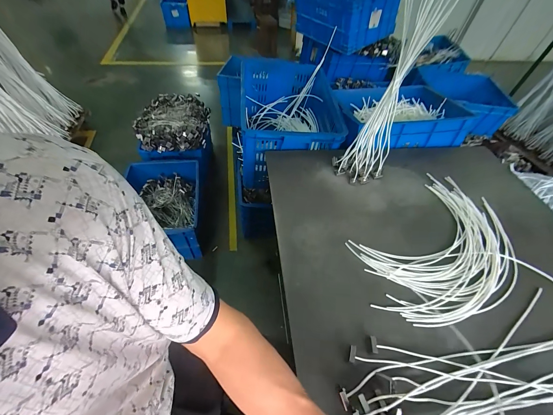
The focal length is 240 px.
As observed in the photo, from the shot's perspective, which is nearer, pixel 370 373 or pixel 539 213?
pixel 370 373

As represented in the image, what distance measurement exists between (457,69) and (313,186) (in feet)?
3.616

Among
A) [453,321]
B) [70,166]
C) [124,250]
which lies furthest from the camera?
[453,321]

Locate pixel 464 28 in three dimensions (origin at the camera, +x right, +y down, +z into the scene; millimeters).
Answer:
(1558, -1483, 2004)

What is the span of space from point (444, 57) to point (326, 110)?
0.742 metres

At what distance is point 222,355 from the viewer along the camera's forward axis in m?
0.338

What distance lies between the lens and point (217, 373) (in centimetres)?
34.1

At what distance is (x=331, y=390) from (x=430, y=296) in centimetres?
33.2

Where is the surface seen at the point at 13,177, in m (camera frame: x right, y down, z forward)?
(-0.172, -0.020, 0.158)

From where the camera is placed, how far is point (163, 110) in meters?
1.575

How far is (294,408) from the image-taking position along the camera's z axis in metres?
0.318

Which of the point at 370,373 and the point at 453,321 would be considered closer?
the point at 370,373

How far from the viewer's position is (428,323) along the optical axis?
0.562 m

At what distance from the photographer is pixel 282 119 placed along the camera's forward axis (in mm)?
1336

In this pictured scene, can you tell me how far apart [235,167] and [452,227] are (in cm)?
122.0

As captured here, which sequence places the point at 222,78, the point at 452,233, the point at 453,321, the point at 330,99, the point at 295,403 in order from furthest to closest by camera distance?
the point at 222,78, the point at 330,99, the point at 452,233, the point at 453,321, the point at 295,403

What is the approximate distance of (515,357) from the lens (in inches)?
20.33

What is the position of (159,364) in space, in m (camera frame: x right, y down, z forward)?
(-0.170, 0.229, 0.354)

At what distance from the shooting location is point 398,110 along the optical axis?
1.014 metres

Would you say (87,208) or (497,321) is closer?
(87,208)

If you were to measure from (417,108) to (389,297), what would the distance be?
83.4 cm

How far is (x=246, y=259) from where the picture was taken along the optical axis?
154.6cm

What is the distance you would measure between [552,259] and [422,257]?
369mm
